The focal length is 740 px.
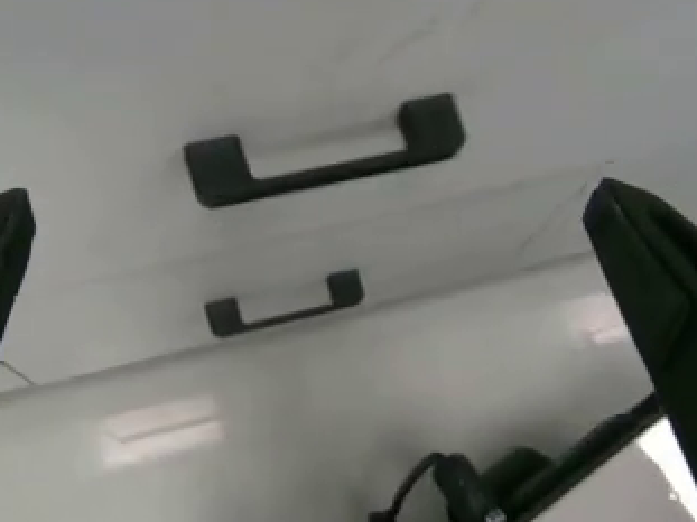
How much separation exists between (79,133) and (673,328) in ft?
0.64

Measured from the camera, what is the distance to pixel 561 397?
0.70m

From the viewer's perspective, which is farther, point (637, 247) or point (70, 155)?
point (70, 155)

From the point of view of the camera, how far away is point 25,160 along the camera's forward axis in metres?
0.24

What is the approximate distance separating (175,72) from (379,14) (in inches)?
2.60

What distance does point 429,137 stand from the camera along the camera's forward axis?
0.29m

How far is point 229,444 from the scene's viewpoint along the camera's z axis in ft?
2.04

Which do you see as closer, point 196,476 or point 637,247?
point 637,247

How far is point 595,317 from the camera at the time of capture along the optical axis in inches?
28.18

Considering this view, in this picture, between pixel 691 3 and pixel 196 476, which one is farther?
pixel 196 476

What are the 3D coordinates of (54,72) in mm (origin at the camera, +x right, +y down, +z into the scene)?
(-85, -55, 203)

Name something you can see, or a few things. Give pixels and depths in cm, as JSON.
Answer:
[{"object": "glossy white floor", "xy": [164, 431], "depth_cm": 61.3}]

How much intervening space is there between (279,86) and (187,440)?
44.0 cm

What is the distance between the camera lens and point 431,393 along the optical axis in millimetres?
665

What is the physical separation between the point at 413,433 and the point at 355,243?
0.27 m

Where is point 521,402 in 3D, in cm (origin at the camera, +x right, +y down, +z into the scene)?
(15.4, 12.8, 68.9)

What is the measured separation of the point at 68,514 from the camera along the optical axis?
23.03 inches

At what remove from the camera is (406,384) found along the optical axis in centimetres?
66.3
